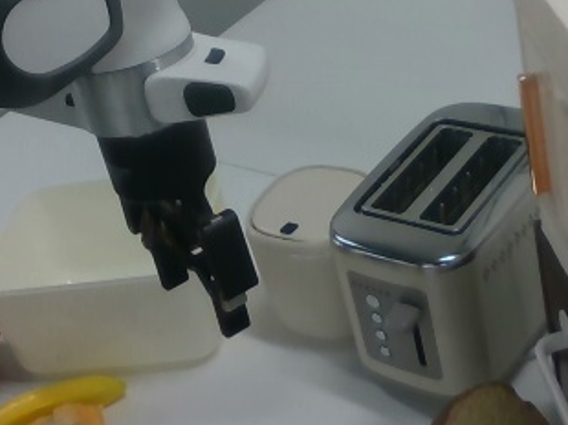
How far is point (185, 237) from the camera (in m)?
0.769
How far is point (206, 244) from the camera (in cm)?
73.7
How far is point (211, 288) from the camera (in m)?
0.767
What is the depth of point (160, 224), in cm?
77.4
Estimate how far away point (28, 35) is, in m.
0.617
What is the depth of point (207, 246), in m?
0.736
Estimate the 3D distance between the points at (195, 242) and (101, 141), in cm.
9.6
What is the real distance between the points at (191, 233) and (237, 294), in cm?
5.2
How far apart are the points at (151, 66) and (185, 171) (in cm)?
8.1
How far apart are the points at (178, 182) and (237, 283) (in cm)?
7.9
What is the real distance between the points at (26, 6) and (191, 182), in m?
0.187
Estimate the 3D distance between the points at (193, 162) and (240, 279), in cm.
8.6
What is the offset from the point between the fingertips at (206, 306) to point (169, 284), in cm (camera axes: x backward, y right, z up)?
-2.9, -3.1, 1.3
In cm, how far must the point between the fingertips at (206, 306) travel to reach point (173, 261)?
4.9
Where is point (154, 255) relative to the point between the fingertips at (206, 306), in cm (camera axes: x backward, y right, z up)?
-1.4, -4.0, 3.7
